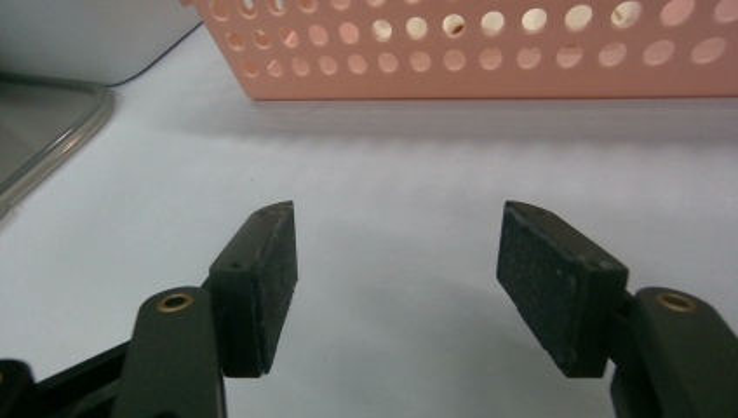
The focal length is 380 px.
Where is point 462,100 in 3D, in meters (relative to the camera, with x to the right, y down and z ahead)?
(0.045, -0.051, 0.179)

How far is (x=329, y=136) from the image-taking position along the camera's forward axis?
0.603ft

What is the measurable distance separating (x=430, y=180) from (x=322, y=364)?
81mm

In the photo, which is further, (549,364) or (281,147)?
(281,147)

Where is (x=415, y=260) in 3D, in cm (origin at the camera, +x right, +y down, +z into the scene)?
(1.6, 1.8, 13.3)

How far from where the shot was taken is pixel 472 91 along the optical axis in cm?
17.3

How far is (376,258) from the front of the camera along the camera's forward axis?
0.136 m

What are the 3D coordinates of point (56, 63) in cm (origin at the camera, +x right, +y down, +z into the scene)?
(-21.1, -9.8, 25.4)

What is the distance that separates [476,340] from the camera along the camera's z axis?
112 mm

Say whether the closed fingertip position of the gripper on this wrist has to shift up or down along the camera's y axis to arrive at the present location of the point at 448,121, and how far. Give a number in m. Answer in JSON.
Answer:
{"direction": "up", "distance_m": 0.047}

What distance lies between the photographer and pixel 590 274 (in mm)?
65

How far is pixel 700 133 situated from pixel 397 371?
141mm

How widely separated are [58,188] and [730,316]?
28.8 cm

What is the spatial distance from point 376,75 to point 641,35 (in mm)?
104

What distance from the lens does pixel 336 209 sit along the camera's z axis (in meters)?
0.154

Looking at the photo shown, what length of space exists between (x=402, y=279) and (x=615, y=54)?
11.8 cm

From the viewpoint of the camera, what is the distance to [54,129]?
0.773 feet

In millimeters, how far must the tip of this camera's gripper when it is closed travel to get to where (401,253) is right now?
25

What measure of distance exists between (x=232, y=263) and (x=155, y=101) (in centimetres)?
22.3

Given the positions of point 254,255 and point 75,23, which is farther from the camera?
point 75,23

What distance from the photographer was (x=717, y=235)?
116 mm

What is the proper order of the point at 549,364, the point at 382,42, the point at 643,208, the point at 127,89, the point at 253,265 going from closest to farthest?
the point at 253,265 < the point at 549,364 < the point at 643,208 < the point at 382,42 < the point at 127,89

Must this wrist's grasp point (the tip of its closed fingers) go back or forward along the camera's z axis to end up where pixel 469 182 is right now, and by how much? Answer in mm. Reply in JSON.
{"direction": "forward", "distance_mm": 37}

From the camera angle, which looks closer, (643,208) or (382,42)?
(643,208)

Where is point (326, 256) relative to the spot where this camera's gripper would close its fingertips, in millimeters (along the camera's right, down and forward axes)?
(-24, 11, 29)

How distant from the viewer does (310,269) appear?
0.139 metres

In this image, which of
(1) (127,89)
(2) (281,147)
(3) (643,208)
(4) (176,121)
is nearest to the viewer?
(3) (643,208)
